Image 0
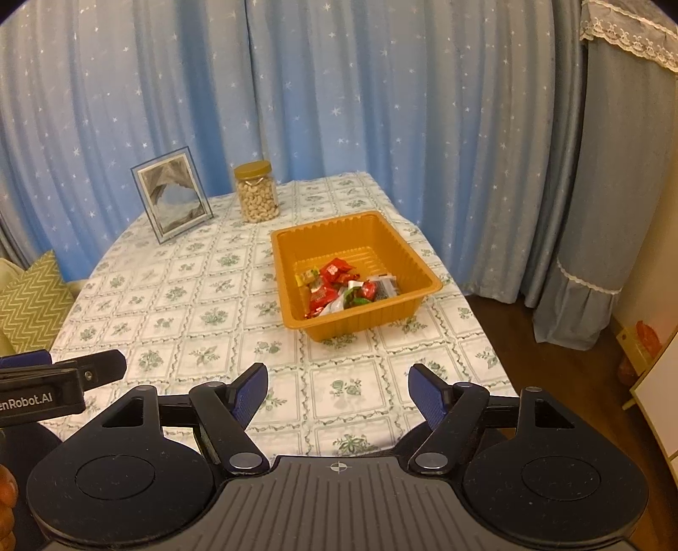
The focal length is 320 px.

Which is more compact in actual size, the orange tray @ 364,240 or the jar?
The jar.
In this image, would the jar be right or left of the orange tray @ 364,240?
Left.
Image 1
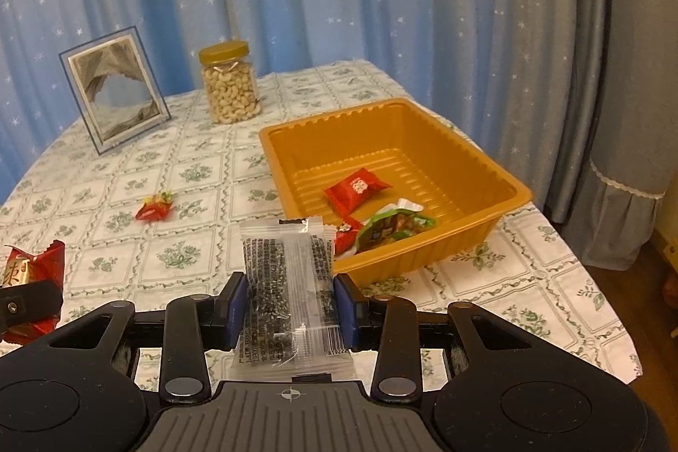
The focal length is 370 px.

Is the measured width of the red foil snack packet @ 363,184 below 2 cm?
No.
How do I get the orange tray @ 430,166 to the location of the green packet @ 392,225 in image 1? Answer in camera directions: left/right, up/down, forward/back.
Left 7.3 cm; down 6.5 cm; back 8.0 cm.
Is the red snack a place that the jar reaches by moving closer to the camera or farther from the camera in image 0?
Closer.
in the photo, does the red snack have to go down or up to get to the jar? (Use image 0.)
Up.
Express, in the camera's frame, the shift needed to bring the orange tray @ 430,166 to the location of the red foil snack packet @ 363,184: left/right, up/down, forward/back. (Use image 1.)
Left 9.2 cm; down 2.3 cm; back 2.4 cm.
